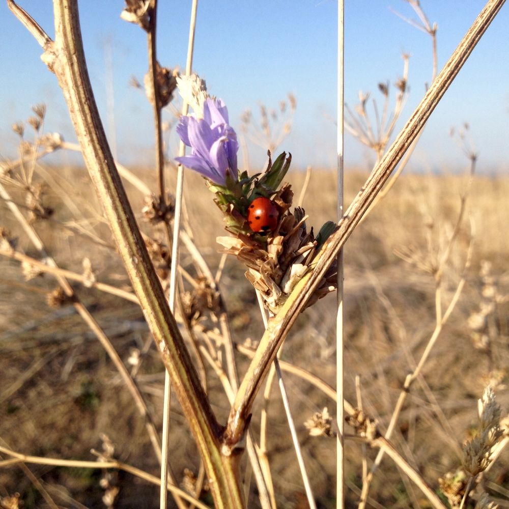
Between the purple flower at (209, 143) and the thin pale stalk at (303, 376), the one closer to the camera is the purple flower.
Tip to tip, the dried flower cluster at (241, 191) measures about 46 mm.
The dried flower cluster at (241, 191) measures 18 mm across.
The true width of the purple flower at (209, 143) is 11 mm.
